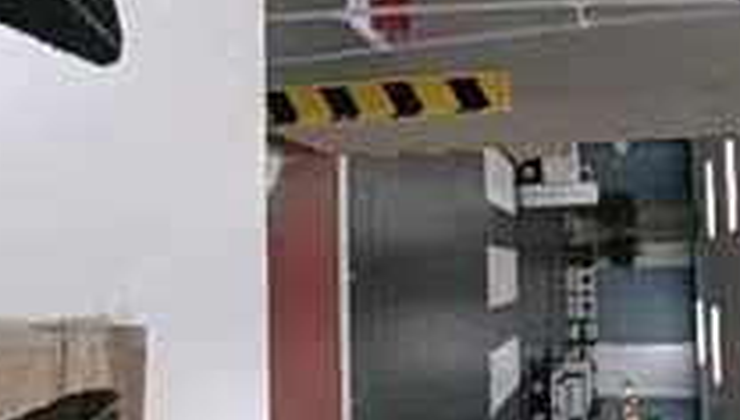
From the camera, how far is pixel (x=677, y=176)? 1300.4 centimeters
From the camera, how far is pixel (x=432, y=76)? 215.5 centimeters
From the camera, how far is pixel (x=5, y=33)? 35.3 centimeters
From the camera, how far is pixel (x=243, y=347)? 54.6 centimeters
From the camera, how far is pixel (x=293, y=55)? 225.6 centimeters
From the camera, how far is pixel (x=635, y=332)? 1292.8 centimeters
